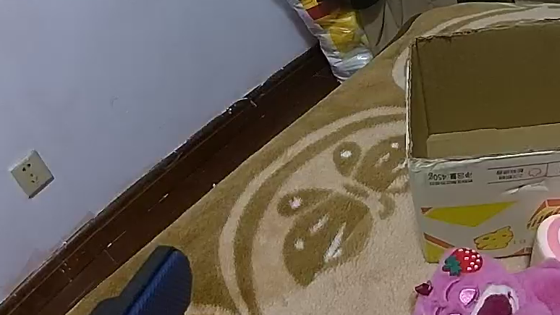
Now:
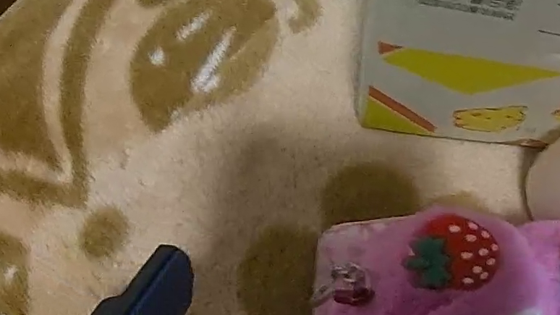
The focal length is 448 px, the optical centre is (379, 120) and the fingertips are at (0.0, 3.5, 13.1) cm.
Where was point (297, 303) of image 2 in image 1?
out of view
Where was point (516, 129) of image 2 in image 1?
[513, 243]
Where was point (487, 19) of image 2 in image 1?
[462, 184]
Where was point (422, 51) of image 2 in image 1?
[442, 207]
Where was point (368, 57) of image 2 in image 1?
[417, 217]
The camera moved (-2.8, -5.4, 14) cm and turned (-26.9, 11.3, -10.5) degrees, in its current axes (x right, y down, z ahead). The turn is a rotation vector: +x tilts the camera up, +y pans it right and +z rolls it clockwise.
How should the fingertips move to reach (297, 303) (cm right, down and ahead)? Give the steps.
Same point in image 1: out of view, so can't triangulate
Estimated depth: about 15.7 cm
Right of the camera: about -3.1 cm
Down from the camera: about 6.9 cm
From the fingertips = (right, down, depth) - fingertips = (-3.1, 6.9, 15.7) - (0.0, 3.5, 13.1) = (-3.1, 3.4, 2.6) cm
Between the fingers? no
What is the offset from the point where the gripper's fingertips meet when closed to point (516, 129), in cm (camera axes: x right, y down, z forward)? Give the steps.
Same point in image 1: (513, 243)
Lens distortion: small
With the camera's turn undone = (513, 243) rotated by (26.9, -11.3, 10.5) degrees = (414, 42)
Disparity in x = 414 - 516 = -102 px
Pixels from centre = 414 - 379 = 35 px
Depth = (focal length * move right - pixels from centre * move ahead) / disparity = (448 * (-2.8) - 35 * 14) / (-102) = (-1254.4 - 490) / (-102) = -1744.4 / (-102) = 17.1 cm
Right of the camera: about 5.4 cm
Down from the camera: about 0.4 cm
From the fingertips = (right, down, depth) - fingertips = (5.4, 0.4, 17.1) - (0.0, 3.5, 13.1) = (5.4, -3.1, 4.0) cm
Between the fingers? no
